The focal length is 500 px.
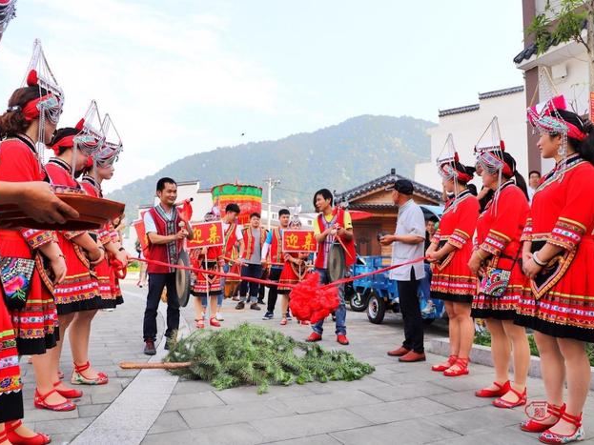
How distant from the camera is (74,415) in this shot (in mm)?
3413

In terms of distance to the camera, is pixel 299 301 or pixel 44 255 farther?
pixel 299 301

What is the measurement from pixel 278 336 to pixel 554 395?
103 inches

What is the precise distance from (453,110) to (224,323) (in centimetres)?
1640

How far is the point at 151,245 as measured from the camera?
5897mm

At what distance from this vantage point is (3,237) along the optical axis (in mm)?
2794

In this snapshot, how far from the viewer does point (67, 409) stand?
3484 mm

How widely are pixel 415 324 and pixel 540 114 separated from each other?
277 centimetres

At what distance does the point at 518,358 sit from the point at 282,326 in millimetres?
4962

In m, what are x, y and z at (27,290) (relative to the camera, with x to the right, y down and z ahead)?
(-1.50, 0.38, 2.75)

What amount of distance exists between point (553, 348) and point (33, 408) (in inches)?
141

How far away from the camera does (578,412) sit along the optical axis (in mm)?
3081

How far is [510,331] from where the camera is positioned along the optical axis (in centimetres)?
395

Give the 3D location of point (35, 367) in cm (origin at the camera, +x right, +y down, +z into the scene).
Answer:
(-180, 100, 341)

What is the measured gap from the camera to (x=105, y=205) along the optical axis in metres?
2.17

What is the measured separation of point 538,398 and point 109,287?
3.72 metres

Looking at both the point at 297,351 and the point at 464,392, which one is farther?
the point at 297,351

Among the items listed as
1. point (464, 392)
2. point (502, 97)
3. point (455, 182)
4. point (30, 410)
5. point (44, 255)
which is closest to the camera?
point (44, 255)

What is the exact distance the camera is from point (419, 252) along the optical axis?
5.49 meters

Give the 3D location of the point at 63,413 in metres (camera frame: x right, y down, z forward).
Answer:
(-1.63, 1.33, 3.46)

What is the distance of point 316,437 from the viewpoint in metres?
3.08

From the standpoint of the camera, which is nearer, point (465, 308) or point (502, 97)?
point (465, 308)

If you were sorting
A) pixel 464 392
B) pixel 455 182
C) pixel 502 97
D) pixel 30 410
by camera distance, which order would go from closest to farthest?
pixel 30 410
pixel 464 392
pixel 455 182
pixel 502 97
